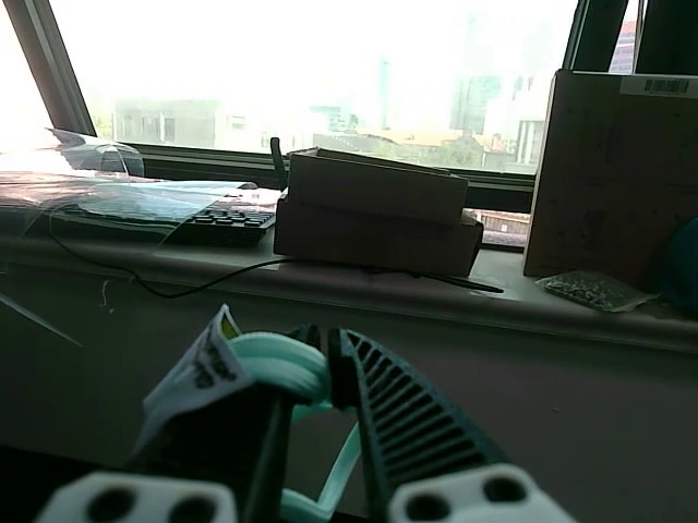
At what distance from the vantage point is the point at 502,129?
826 millimetres

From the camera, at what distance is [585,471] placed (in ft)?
1.60

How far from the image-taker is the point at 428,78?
2.633 ft

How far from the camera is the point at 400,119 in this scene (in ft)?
2.73

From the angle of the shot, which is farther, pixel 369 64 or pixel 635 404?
pixel 369 64

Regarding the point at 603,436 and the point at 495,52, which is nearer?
the point at 603,436

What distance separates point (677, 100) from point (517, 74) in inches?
15.89

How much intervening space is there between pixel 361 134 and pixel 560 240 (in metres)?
0.46

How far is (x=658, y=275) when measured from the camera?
47.1 centimetres

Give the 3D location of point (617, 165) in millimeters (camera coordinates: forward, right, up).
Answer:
(442, 229, 87)

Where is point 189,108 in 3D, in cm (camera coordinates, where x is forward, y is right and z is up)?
(84.3, -29.4, 26.2)

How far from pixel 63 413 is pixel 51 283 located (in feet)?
0.54

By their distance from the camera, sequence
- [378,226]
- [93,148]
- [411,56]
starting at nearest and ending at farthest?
[378,226] → [93,148] → [411,56]

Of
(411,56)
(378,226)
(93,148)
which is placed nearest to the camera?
(378,226)

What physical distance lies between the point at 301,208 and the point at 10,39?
2.247 ft

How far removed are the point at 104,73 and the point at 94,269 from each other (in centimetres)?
52.8

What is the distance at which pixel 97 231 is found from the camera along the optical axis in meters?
0.47

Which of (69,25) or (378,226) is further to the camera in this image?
(69,25)

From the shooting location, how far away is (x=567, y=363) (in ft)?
1.47

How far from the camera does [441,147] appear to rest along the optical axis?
842 millimetres

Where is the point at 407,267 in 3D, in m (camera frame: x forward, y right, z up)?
(0.450, 0.042, -0.005)

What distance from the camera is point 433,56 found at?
787mm

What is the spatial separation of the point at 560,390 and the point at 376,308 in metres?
0.19
